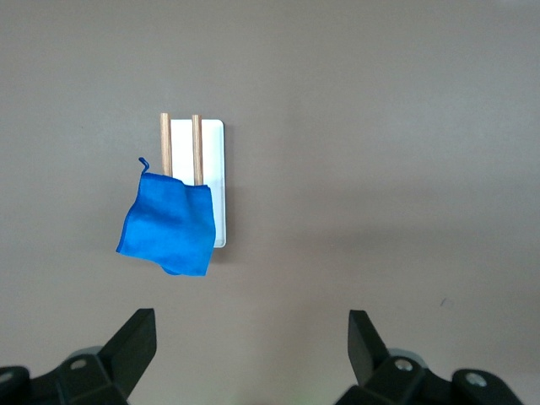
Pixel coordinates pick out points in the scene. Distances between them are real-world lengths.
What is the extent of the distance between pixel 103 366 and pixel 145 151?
0.56 meters

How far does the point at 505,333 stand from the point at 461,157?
39.5 cm

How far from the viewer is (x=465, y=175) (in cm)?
63.8

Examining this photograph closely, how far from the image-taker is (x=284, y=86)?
1.977ft

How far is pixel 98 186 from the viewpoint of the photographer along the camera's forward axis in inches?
24.42

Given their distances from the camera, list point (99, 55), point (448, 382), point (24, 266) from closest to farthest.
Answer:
1. point (448, 382)
2. point (99, 55)
3. point (24, 266)

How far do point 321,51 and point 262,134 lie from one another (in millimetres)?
183

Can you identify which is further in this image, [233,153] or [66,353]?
[66,353]

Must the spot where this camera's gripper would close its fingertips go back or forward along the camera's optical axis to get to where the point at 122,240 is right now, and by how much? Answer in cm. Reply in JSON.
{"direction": "forward", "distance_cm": 30.6}

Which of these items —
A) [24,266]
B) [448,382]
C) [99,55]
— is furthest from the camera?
[24,266]

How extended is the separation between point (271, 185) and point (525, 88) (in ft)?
1.70

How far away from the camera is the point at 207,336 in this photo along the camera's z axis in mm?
673

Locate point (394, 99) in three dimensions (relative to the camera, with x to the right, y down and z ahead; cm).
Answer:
(22.9, -20.1, 61.2)

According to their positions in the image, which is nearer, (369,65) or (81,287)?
(369,65)

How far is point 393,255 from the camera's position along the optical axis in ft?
2.16

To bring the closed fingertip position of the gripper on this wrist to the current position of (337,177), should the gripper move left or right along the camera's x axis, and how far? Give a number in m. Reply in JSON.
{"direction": "right", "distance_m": 0.135}

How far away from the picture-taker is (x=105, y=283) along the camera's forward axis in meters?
0.65

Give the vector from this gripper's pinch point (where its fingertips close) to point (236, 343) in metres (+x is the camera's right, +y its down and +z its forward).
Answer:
(-0.064, 0.224, 0.513)

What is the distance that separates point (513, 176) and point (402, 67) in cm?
31.1

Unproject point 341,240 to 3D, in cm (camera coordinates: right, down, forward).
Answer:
(13.6, 6.9, 65.1)

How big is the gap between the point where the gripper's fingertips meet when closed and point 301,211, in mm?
483

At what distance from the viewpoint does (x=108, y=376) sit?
0.355 ft

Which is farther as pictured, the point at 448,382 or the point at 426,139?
the point at 426,139

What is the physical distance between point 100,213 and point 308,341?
1.606 feet

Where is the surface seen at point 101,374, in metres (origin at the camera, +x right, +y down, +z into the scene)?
(-0.053, 0.052, 0.100)

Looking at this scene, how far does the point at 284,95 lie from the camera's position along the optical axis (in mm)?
605

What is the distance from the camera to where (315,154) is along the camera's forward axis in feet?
2.04
